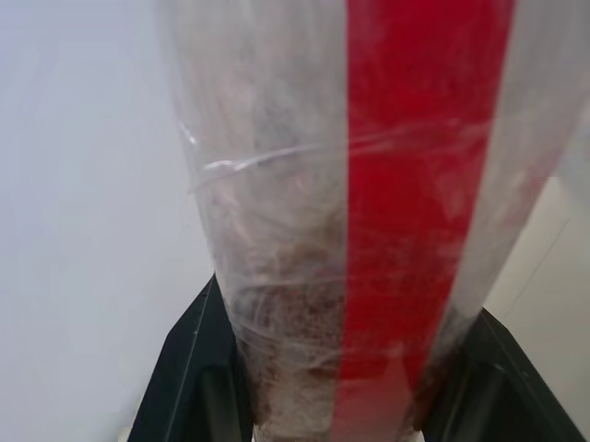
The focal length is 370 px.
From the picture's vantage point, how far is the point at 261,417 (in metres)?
0.070

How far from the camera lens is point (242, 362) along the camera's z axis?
0.064 metres

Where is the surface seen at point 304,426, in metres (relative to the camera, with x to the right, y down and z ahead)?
(0.002, 0.038, 0.067)

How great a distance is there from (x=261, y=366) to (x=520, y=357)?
0.047 metres

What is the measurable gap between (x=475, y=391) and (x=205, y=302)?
52mm

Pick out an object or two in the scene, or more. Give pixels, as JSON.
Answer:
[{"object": "little reddish-brown drink", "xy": [290, 308]}]

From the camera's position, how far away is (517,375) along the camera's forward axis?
63 millimetres

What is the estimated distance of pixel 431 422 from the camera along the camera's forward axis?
0.069 m

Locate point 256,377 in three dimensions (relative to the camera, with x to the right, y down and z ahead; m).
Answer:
(-0.007, 0.027, 0.065)

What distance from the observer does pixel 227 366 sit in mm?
61

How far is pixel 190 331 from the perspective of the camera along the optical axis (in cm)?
6.5

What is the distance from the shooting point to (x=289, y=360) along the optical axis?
59mm

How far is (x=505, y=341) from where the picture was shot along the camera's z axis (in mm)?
66

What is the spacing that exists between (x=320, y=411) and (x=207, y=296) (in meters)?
0.030
